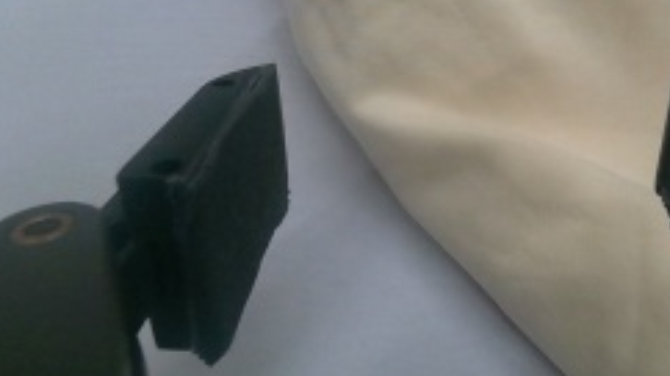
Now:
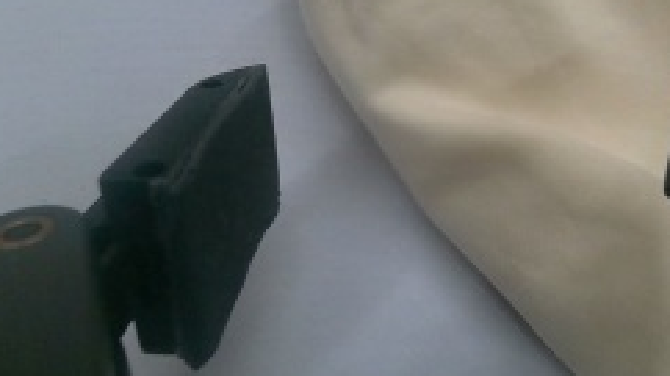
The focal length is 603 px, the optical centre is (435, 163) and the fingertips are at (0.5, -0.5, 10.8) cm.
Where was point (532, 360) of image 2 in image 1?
[502, 339]
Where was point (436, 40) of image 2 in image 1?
[409, 55]
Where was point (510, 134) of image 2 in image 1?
[480, 136]
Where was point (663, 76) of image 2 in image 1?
[617, 83]
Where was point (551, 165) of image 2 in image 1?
[520, 164]
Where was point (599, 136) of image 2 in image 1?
[562, 138]
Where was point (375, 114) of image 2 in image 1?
[358, 121]
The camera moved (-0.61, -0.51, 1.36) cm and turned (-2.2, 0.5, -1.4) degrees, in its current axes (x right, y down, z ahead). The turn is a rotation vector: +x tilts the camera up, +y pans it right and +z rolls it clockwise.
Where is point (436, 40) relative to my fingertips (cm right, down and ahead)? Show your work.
Match in image 1: (409, 55)
Lens distortion: small
Corrected for the turn = (409, 55) rotated by (2.2, -0.5, 1.4) degrees = (406, 30)
Disparity in x = 406 - 436 = -30 px
Pixels from centre = 406 - 435 = -29 px
Depth = (focal length × move right - pixels from centre × move ahead) / disparity = (603 × (-0.61) - (-29) × 1.36) / (-30) = (-367.83 - (-39.44)) / (-30) = -328.39 / (-30) = 10.9 cm
Right of the camera = (x - centre x) × depth / focal length = (436 - 435) × 10.9 / 603 = 0.0 cm
Down from the camera = (y - centre y) × depth / focal length = (40 - 163) × 10.9 / 603 = -2.2 cm
Offset = (right, down, depth) - fingertips = (0.0, -2.2, 10.9) - (0.5, -0.5, 10.8) = (-0.5, -1.7, 0.1) cm
Between the fingers? maybe
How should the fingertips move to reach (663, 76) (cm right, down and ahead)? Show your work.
Match in image 1: (617, 83)
Lens distortion: small
Corrected for the turn = (617, 83) rotated by (2.2, -0.5, 1.4) degrees = (614, 64)
Disparity in x = 614 - 663 = -49 px
Pixels from centre = 614 - 435 = 179 px
Depth = (focal length × move right - pixels from centre × move ahead) / disparity = (603 × (-0.61) - 179 × 1.36) / (-49) = (-367.83 - 243.44) / (-49) = -611.27 / (-49) = 12.5 cm
Right of the camera = (x - centre x) × depth / focal length = (663 - 435) × 12.5 / 603 = 4.7 cm
Down from the camera = (y - centre y) × depth / focal length = (76 - 163) × 12.5 / 603 = -1.8 cm
Offset = (right, down, depth) - fingertips = (4.7, -1.8, 12.5) - (0.5, -0.5, 10.8) = (4.2, -1.3, 1.7) cm
Between the fingers? no
